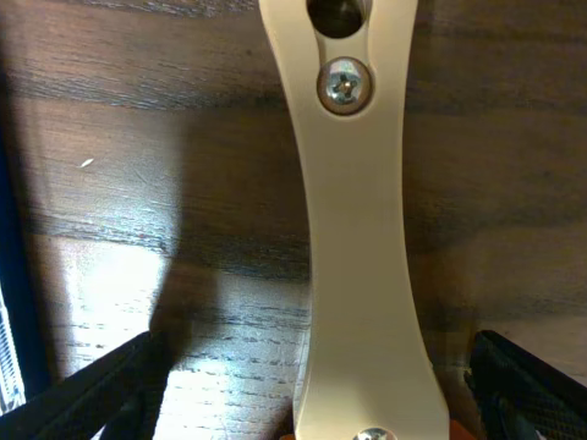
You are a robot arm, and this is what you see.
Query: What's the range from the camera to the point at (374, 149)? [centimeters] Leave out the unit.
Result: 6.7
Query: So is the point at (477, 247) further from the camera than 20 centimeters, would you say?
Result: No.
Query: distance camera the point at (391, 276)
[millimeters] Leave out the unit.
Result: 72
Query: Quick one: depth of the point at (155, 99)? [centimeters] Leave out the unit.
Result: 8.2
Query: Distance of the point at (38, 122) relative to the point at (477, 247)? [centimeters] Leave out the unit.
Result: 9.8
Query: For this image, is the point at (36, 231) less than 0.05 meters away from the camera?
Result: No.
